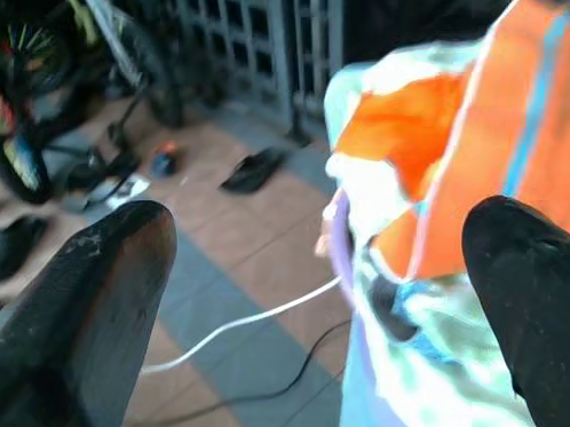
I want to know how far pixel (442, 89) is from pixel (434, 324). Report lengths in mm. 162 mm.
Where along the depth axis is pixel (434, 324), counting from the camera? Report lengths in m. 0.29 m.
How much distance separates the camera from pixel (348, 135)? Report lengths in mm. 378 mm.
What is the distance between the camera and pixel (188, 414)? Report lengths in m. 0.94 m.
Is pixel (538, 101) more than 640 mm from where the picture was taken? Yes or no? No.
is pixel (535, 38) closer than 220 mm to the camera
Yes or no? No.
